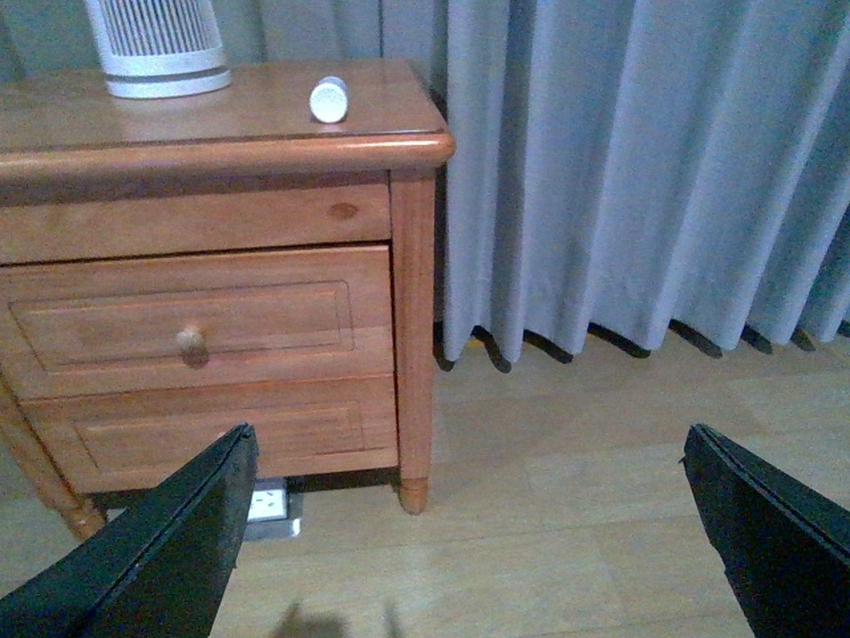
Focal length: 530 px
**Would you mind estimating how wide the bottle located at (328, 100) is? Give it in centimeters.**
3.1 cm

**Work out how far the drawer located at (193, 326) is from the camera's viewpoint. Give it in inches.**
19.9 in

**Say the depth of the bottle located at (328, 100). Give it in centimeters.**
43.2 cm

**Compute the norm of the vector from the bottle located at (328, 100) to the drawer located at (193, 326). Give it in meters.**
0.246 m

